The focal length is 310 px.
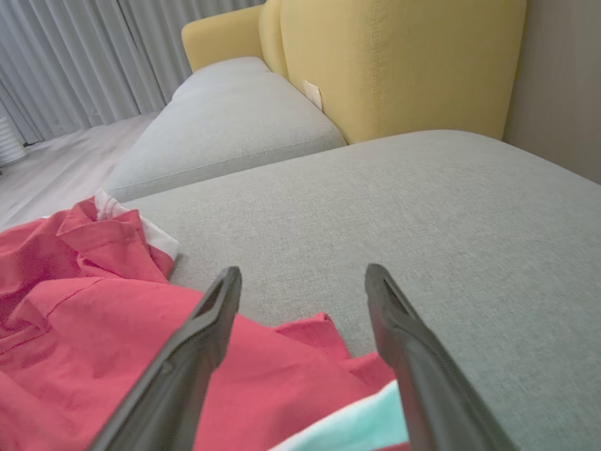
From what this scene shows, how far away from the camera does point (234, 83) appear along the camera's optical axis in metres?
1.276

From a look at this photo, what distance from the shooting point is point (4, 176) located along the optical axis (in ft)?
7.859

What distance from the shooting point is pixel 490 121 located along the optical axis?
2.107ft

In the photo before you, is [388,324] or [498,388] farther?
[498,388]

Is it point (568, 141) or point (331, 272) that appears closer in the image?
point (331, 272)

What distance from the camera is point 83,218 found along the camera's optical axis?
0.246m

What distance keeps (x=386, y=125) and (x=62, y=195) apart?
1.893 metres

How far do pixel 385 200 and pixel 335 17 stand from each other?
0.526 meters

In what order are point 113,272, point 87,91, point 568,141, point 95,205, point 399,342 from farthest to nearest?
point 87,91 → point 568,141 → point 95,205 → point 113,272 → point 399,342

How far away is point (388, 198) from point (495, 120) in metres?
0.483

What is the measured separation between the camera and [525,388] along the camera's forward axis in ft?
0.533

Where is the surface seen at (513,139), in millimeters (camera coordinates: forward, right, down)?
(656, 447, -180)

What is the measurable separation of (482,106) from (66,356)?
0.742m

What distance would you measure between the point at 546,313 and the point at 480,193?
0.146 meters

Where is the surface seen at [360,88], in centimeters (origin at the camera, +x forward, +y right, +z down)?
(62.0, 11.6, -26.4)

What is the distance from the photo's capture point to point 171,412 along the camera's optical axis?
0.192 feet

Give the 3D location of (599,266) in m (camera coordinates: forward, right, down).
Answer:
(0.216, 0.217, 0.029)

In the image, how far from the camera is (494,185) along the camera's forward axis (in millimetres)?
318

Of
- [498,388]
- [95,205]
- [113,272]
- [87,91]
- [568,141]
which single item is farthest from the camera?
[87,91]

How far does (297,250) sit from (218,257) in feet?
0.240

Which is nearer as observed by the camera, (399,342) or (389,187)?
(399,342)

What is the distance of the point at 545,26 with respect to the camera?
1.770 ft

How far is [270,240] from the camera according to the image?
0.291m
